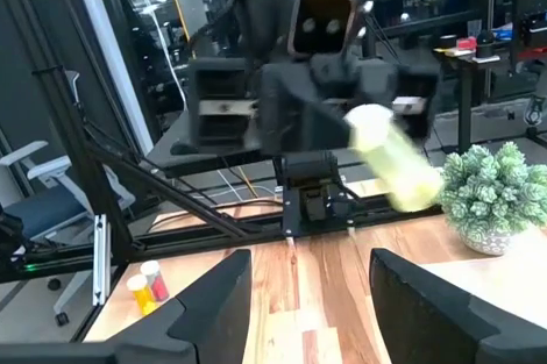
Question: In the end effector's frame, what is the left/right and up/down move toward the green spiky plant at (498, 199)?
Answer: Right by 260 millimeters; down by 110 millimeters.

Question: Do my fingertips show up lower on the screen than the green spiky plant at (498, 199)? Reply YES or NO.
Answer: YES.

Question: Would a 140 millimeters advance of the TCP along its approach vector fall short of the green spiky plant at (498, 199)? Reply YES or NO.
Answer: YES.

